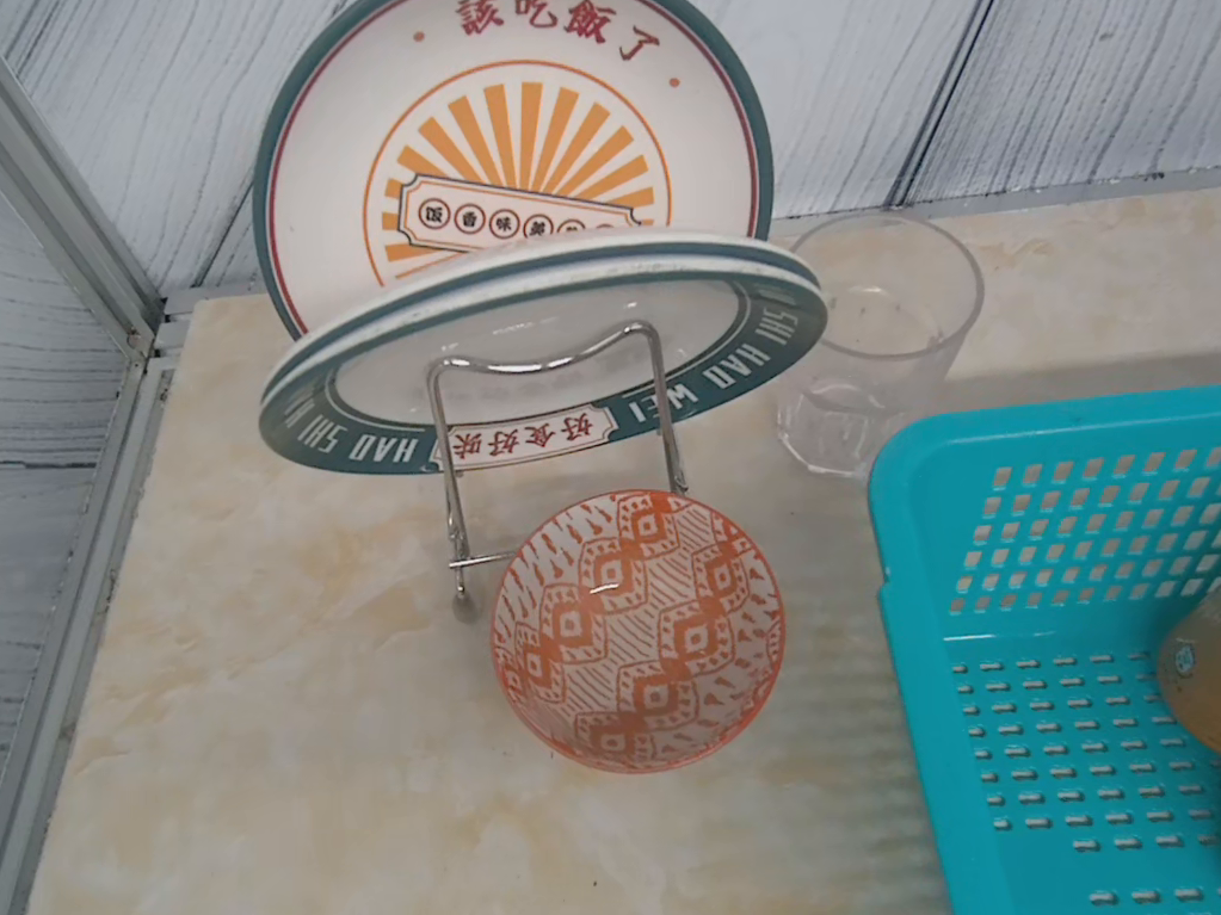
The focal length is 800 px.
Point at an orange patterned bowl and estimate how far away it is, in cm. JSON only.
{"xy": [636, 620], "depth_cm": 36.3}
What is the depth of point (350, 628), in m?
0.391
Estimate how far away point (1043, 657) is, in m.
0.344
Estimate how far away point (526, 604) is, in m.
0.345
